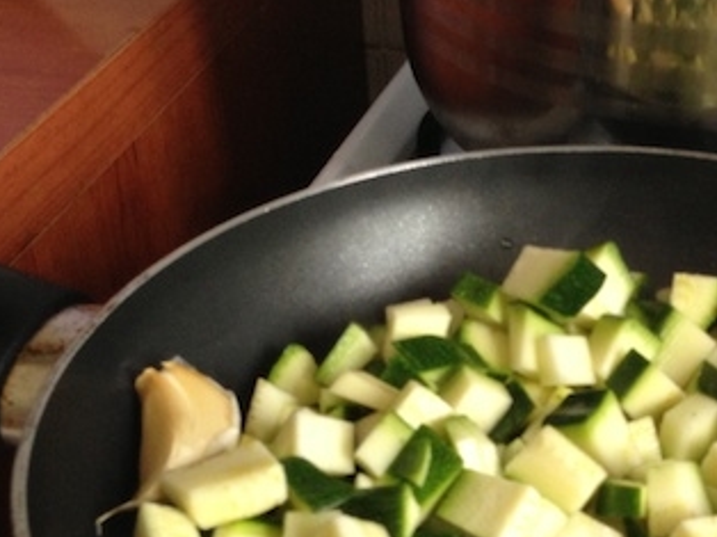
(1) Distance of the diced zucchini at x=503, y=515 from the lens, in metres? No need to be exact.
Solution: Measured from the camera, the diced zucchini at x=503, y=515 is 0.48 metres away.
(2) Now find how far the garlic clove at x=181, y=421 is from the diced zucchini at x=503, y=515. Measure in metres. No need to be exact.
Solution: The real-world distance between the diced zucchini at x=503, y=515 and the garlic clove at x=181, y=421 is approximately 0.08 metres.
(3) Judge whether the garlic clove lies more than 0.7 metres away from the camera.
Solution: No.
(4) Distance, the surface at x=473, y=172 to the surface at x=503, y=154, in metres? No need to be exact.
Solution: The estimated distance from the surface at x=503, y=154 to the surface at x=473, y=172 is 0.01 metres.
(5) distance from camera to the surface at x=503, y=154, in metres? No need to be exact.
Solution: The distance from the camera to the surface at x=503, y=154 comes out to 0.54 metres.
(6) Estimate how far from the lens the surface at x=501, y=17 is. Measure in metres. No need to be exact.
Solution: The distance from the camera to the surface at x=501, y=17 comes out to 0.52 metres.
